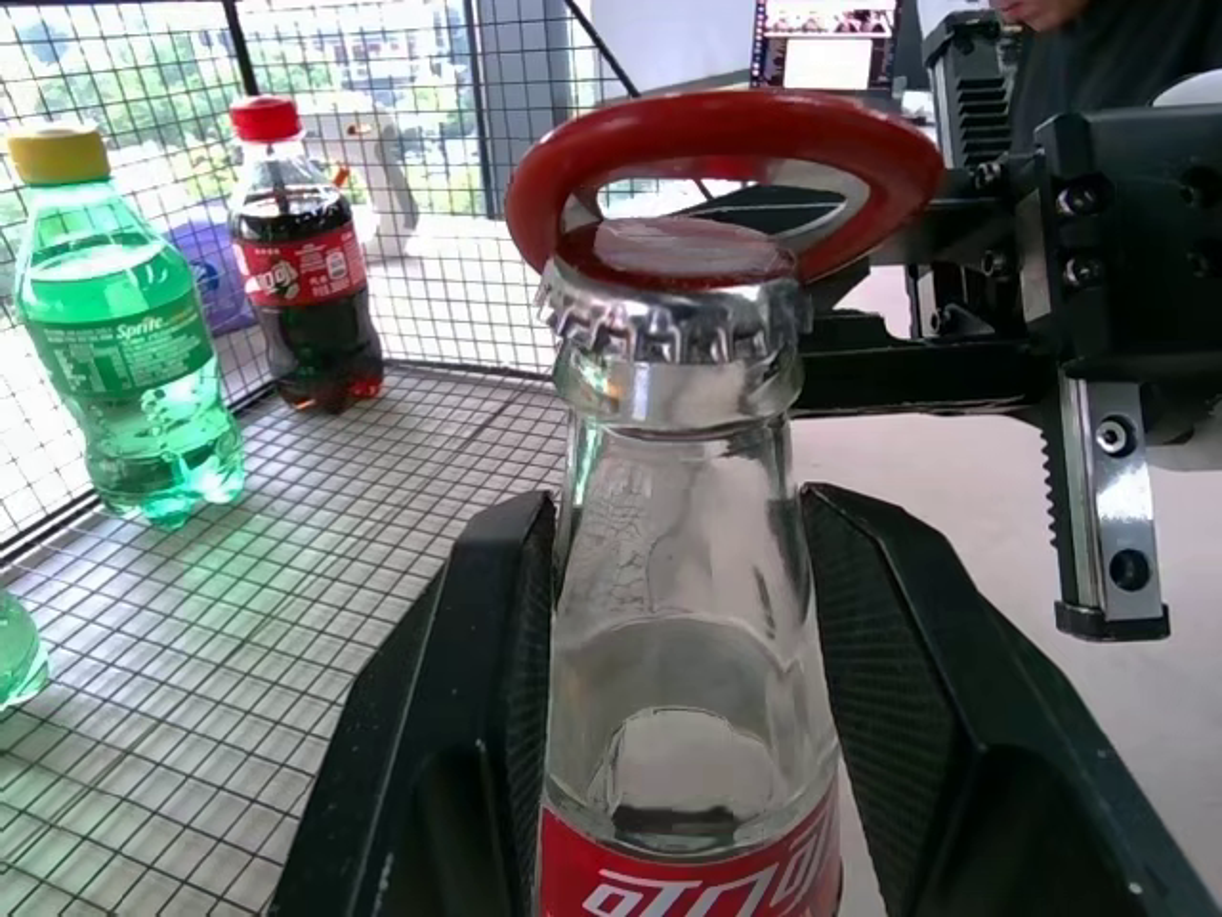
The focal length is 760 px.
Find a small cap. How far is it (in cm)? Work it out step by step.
Location: (52, 153)
Edge pixels: (55, 124), (62, 184)
Size in the image = sqrt((62 - 55)**2 + (184 - 124)**2) = 60 px
Physical size ~ 2.1 cm
Distance = focal length * physical size / size in the image = 760 * 2.1 / 60 = 26.6 cm
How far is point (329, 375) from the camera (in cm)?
40.5
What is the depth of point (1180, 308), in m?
0.114
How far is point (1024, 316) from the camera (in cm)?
13.3
